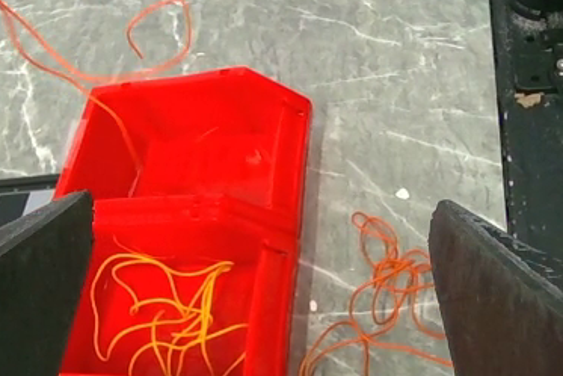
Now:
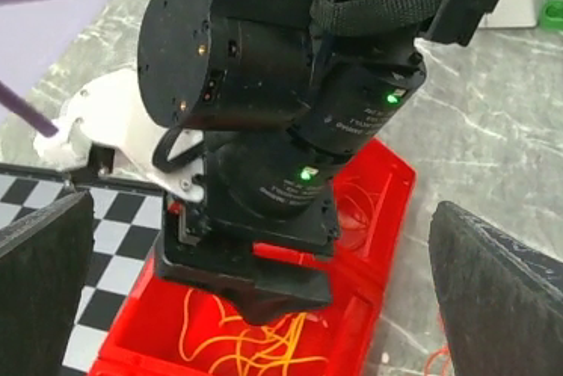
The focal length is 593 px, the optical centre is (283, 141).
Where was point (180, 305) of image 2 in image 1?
[89, 303]
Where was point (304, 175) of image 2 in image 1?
moved
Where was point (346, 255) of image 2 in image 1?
[250, 209]
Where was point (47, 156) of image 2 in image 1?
moved
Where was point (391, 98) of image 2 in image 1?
moved
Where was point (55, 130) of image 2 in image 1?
moved
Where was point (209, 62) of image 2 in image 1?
moved
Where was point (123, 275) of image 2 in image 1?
hidden
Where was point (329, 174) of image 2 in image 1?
moved
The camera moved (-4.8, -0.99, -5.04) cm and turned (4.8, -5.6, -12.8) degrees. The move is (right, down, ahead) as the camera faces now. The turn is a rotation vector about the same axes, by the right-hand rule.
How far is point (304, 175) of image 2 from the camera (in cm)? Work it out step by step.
Match in image 1: it moved, so can't triangulate
Estimated depth ~ 27.8 cm
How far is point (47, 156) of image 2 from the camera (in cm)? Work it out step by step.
Match in image 1: it moved, so can't triangulate
Estimated depth ~ 28.7 cm
